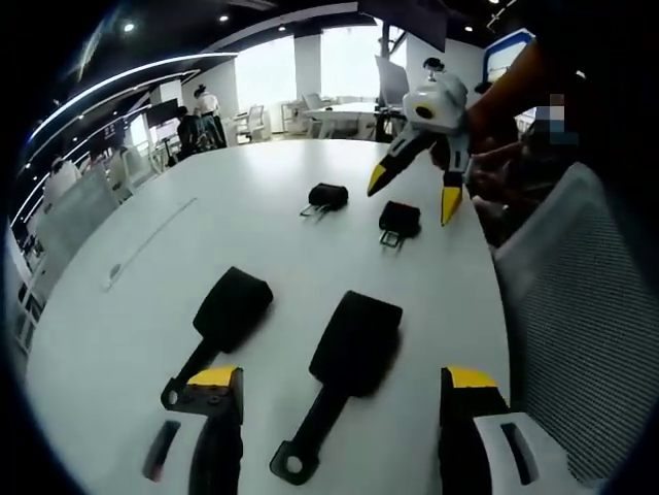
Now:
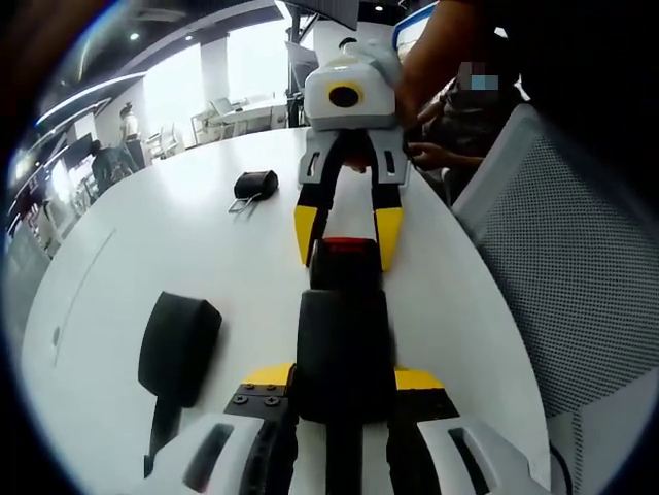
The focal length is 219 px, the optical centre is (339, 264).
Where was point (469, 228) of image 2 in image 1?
[510, 272]
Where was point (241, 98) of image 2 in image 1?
[332, 96]
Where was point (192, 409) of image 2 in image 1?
[228, 355]
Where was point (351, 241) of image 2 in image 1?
moved
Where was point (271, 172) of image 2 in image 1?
[343, 188]
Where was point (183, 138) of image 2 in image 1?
[271, 123]
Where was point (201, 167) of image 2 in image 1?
[284, 162]
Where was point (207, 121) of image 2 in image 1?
[297, 111]
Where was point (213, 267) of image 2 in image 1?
[278, 255]
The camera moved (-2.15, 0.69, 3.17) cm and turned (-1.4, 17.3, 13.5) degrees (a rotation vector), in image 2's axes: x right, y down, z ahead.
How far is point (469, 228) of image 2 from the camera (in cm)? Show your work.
Match in image 1: (510, 272)
Lens distortion: too large to triangulate
Depth by eye ≈ 23.4 cm
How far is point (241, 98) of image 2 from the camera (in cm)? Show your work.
Match in image 1: (332, 96)
Lens distortion: too large to triangulate
Depth by eye ≈ 291.8 cm
